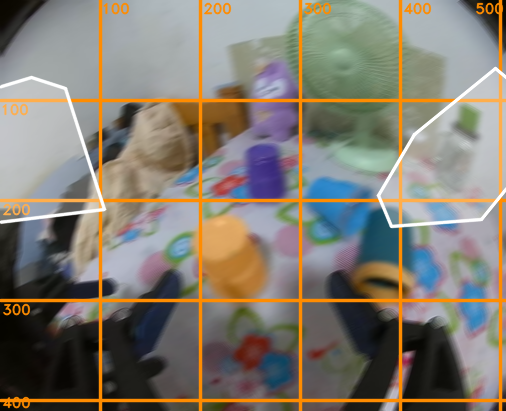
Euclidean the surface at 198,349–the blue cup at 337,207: 21.9 cm.
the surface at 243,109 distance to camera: 57.8 cm.
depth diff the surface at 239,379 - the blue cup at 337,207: -8.0 cm.
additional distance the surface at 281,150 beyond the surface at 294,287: 25.3 cm.
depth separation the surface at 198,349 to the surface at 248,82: 36.7 cm.
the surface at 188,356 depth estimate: 15.6 cm.
